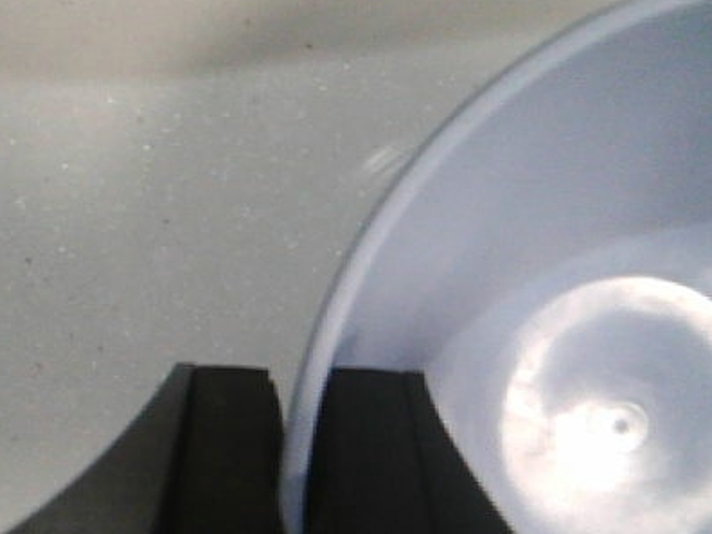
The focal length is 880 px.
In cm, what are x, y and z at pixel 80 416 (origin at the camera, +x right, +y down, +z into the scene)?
(-5.0, 2.7, 15.8)

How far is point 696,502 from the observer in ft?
0.555

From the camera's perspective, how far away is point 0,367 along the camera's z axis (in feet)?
0.512

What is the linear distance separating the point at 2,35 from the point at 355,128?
2.58 inches

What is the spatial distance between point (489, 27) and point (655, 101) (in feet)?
0.139

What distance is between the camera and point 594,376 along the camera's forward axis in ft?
0.542

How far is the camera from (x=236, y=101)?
15.9 cm

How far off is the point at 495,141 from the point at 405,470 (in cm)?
5.1

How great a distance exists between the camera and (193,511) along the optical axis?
0.276ft

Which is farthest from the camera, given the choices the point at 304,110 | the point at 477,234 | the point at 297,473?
the point at 304,110

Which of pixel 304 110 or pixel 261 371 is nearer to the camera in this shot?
pixel 261 371

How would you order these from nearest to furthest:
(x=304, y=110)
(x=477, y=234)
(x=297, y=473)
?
1. (x=297, y=473)
2. (x=477, y=234)
3. (x=304, y=110)

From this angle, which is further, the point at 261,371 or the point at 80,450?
the point at 80,450

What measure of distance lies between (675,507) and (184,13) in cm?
12.7

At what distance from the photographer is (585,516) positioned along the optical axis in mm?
167

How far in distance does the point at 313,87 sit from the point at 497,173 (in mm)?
46

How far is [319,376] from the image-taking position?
108 mm

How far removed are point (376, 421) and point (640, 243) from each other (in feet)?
0.254

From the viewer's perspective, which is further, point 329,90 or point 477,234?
point 329,90

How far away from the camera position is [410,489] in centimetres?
9.0

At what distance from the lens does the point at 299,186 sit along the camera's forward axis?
16.1 cm

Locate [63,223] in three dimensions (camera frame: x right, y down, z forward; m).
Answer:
(-0.053, -0.008, 0.156)

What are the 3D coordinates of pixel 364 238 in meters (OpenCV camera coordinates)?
(0.001, -0.004, 0.115)
